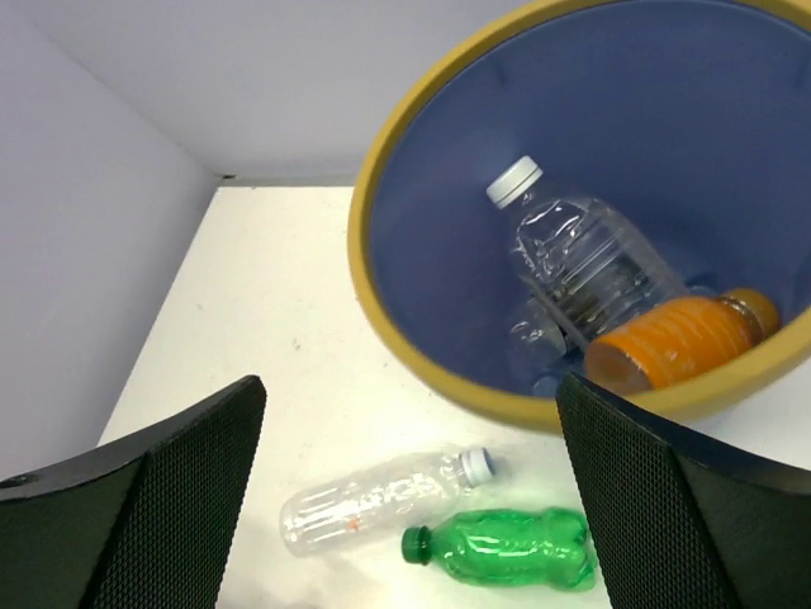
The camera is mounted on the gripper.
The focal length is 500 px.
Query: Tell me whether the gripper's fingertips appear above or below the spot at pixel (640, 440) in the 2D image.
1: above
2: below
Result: 1: above
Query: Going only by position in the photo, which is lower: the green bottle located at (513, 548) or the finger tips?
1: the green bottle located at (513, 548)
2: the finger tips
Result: 1: the green bottle located at (513, 548)
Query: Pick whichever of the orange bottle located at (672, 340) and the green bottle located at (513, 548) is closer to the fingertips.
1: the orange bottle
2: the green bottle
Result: 1: the orange bottle
